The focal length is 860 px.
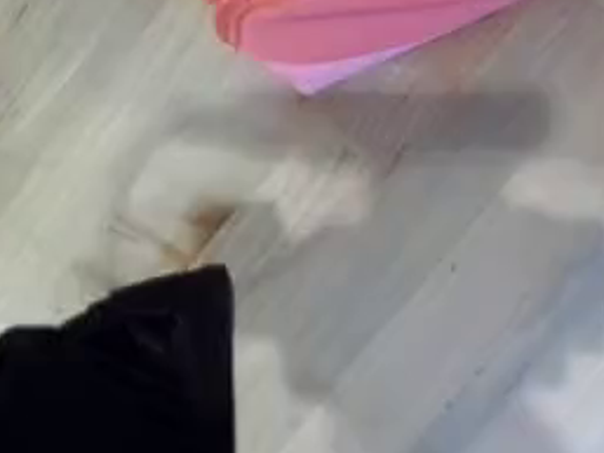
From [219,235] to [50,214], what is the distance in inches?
3.38

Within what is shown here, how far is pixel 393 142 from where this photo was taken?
413 mm

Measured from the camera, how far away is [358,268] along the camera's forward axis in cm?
41.5

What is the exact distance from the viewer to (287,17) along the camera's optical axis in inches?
14.04

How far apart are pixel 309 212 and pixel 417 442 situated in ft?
0.401

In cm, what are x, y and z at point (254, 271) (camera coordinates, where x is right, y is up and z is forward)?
(-2.3, -2.2, 41.6)

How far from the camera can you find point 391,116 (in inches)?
16.24

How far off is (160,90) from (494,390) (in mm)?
216

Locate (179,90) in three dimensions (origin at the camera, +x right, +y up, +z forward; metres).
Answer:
(-0.060, 0.067, 0.415)

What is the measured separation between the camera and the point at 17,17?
41.6 centimetres

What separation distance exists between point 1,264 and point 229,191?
12.1cm

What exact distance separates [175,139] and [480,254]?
15.6 centimetres

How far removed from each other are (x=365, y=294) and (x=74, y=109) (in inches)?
6.68

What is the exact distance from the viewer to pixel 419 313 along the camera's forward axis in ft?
1.361

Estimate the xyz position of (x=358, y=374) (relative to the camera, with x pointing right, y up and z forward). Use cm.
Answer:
(2.7, -7.1, 41.6)

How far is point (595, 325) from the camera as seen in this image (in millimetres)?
413

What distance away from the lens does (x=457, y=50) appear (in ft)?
1.347

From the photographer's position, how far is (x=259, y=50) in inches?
15.08
